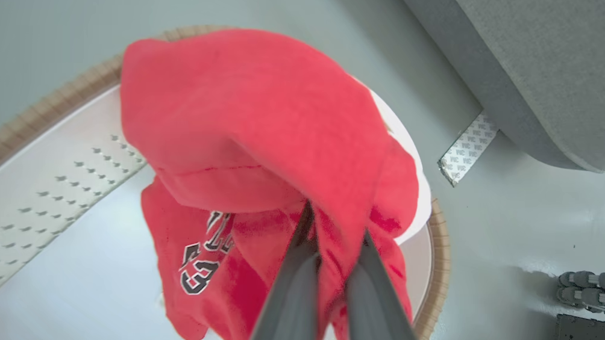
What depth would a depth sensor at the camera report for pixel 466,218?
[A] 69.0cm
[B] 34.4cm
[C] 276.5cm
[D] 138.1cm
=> B
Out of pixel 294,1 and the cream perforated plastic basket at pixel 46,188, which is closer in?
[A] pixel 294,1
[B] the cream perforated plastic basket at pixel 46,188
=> B
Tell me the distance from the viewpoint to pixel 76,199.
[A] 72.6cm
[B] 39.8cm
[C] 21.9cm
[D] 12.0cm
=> C
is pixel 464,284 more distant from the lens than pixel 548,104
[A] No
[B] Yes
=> B
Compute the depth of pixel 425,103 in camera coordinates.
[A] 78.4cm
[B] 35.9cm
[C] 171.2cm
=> B
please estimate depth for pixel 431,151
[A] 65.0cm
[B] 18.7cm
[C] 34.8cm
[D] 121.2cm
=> C
